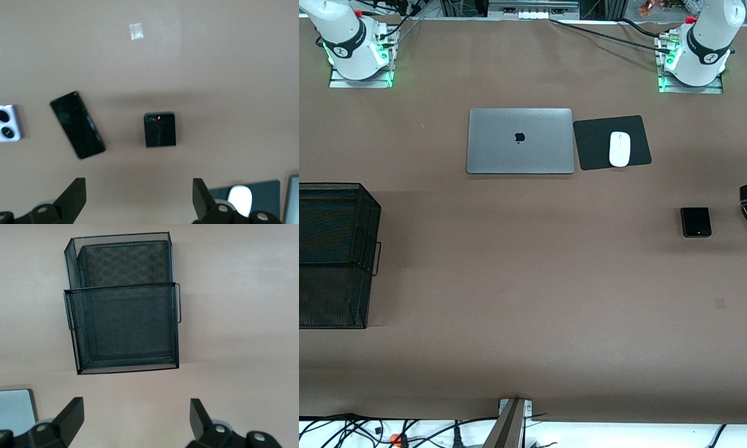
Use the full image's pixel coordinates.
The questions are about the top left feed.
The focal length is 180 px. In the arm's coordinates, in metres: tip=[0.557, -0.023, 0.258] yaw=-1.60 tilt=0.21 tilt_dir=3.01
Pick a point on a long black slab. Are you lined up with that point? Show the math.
Long black slab: at (77, 124)
Spot straight below the gripper: (148, 107)
Error right in the image ~ -0.166 m
Error up in the image ~ -0.036 m
Image right, in the arm's axes = (cos(yaw), sin(yaw)) = (cos(-1.60), sin(-1.60)) = (-0.029, -1.000)
Image up, in the arm's axes = (-sin(yaw), cos(yaw)) = (1.000, -0.029)
Move = error right * image right + error up * image up = -0.166 * (-0.029, -1.000) + (-0.036) * (1.000, -0.029) = (-0.031, 0.167) m
Goal = tip + move = (0.557, -0.023) + (-0.031, 0.167) = (0.526, 0.144) m
Length of the move = sqrt((-0.031)**2 + 0.167**2) = 0.170 m
Lined up (within 0.02 m)? 0.170 >= 0.02, so no
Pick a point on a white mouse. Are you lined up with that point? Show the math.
White mouse: at (239, 198)
Spot straight below the gripper: (148, 107)
Error right in the image ~ 0.230 m
Error up in the image ~ -0.242 m
Image right, in the arm's axes = (cos(yaw), sin(yaw)) = (cos(-1.60), sin(-1.60)) = (-0.029, -1.000)
Image up, in the arm's axes = (-sin(yaw), cos(yaw)) = (1.000, -0.029)
Move = error right * image right + error up * image up = 0.230 * (-0.029, -1.000) + (-0.242) * (1.000, -0.029) = (-0.249, -0.223) m
Goal = tip + move = (0.557, -0.023) + (-0.249, -0.223) = (0.308, -0.246) m
Length of the move = sqrt((-0.249)**2 + (-0.223)**2) = 0.334 m
Lined up (within 0.02 m)? 0.334 >= 0.02, so no
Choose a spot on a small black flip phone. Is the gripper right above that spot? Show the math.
Small black flip phone: at (160, 129)
Spot straight below the gripper: (148, 107)
Error right in the image ~ 0.026 m
Error up in the image ~ -0.049 m
Image right, in the arm's axes = (cos(yaw), sin(yaw)) = (cos(-1.60), sin(-1.60)) = (-0.029, -1.000)
Image up, in the arm's axes = (-sin(yaw), cos(yaw)) = (1.000, -0.029)
Move = error right * image right + error up * image up = 0.026 * (-0.029, -1.000) + (-0.049) * (1.000, -0.029) = (-0.050, -0.025) m
Goal = tip + move = (0.557, -0.023) + (-0.050, -0.025) = (0.507, -0.048) m
Length of the move = sqrt((-0.050)**2 + (-0.025)**2) = 0.056 m
Lined up (within 0.02 m)? 0.056 >= 0.02, so no
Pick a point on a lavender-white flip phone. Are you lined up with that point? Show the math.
Lavender-white flip phone: at (9, 122)
Spot straight below the gripper: (148, 107)
Error right in the image ~ -0.321 m
Error up in the image ~ -0.028 m
Image right, in the arm's axes = (cos(yaw), sin(yaw)) = (cos(-1.60), sin(-1.60)) = (-0.029, -1.000)
Image up, in the arm's axes = (-sin(yaw), cos(yaw)) = (1.000, -0.029)
Move = error right * image right + error up * image up = -0.321 * (-0.029, -1.000) + (-0.028) * (1.000, -0.029) = (-0.019, 0.322) m
Goal = tip + move = (0.557, -0.023) + (-0.019, 0.322) = (0.538, 0.299) m
Length of the move = sqrt((-0.019)**2 + 0.322**2) = 0.323 m
Lined up (within 0.02 m)? 0.323 >= 0.02, so no
